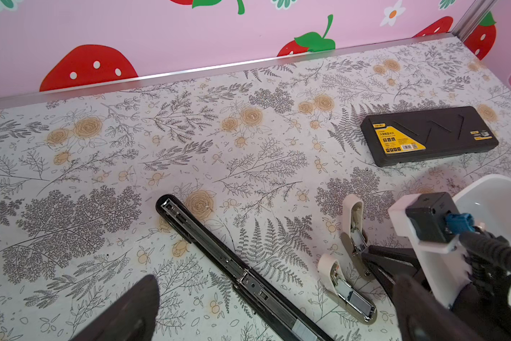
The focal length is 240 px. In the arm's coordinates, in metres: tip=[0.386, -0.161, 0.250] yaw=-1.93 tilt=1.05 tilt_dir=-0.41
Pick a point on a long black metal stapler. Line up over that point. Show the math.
Long black metal stapler: at (242, 274)
Where the gripper would land: (257, 309)
Gap right in the image ≈ -0.019 m
Gap up in the image ≈ 0.033 m
Image right, in the arm's axes = (cos(yaw), sin(yaw)) = (cos(-1.93), sin(-1.93)) = (-0.352, -0.936)
Image up, in the arm's axes = (-sin(yaw), cos(yaw)) = (0.936, -0.352)
Move = gap right × image right + gap up × image up = -0.019 × (-0.352, -0.936) + 0.033 × (0.936, -0.352) = (0.038, 0.006) m
New position = tip + move = (0.386, -0.161) + (0.038, 0.006) = (0.424, -0.155) m
Distance to move = √(0.038² + 0.006²) = 0.038 m
Already lined up (within 0.02 m)? 0.038 ≥ 0.02, so no
